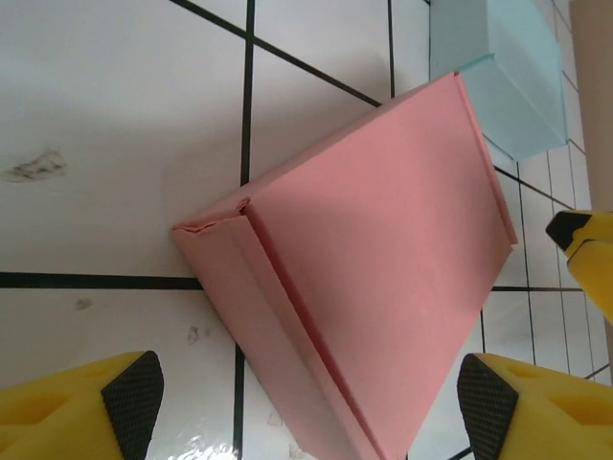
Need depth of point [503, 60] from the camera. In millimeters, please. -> That's 235 mm.
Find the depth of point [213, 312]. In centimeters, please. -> 13.0 cm, roughly.
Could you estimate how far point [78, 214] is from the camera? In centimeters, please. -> Maybe 10.5 cm.
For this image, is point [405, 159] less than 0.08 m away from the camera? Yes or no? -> No.
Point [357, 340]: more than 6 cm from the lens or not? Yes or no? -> Yes.
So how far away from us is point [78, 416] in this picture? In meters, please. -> It's about 0.063 m away.
